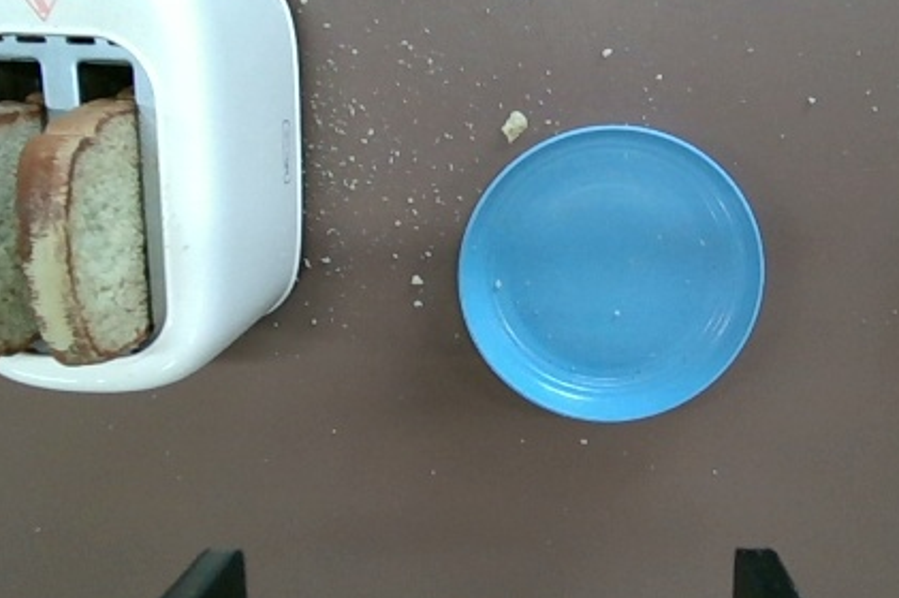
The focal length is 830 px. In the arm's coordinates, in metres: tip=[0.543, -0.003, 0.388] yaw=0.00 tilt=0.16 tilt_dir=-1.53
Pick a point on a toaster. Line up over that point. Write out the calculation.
Toaster: at (75, 11)
Going straight down, the gripper lands at: (525, 204)
Gap right in the image ≈ -0.193 m
Gap up in the image ≈ 0.118 m
Image right, in the arm's axes = (cos(yaw), sin(yaw)) = (cos(0.00), sin(0.00)) = (1.000, 0.000)
Image up, in the arm's axes = (-sin(yaw), cos(yaw)) = (0.000, 1.000)
Move = gap right × image right + gap up × image up = -0.193 × (1.000, 0.000) + 0.118 × (0.000, 1.000) = (-0.193, 0.118) m
New position = tip + move = (0.543, -0.003) + (-0.193, 0.118) = (0.350, 0.115) m
Distance to move = √((-0.193)² + 0.118²) = 0.226 m
Lined up before the move (within 0.02 m)? 0.226 ≥ 0.02, so no
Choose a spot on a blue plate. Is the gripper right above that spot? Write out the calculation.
Blue plate: at (611, 268)
Going straight down, the gripper lands at: (525, 204)
Gap right in the image ≈ 0.056 m
Gap up in the image ≈ -0.046 m
Image right, in the arm's axes = (cos(yaw), sin(yaw)) = (cos(0.00), sin(0.00)) = (1.000, 0.000)
Image up, in the arm's axes = (-sin(yaw), cos(yaw)) = (0.000, 1.000)
Move = gap right × image right + gap up × image up = 0.056 × (1.000, 0.000) + (-0.046) × (0.000, 1.000) = (0.056, -0.046) m
New position = tip + move = (0.543, -0.003) + (0.056, -0.046) = (0.599, -0.049) m
Distance to move = √(0.056² + (-0.046)²) = 0.072 m
Lined up (within 0.02 m)? 0.072 ≥ 0.02, so no
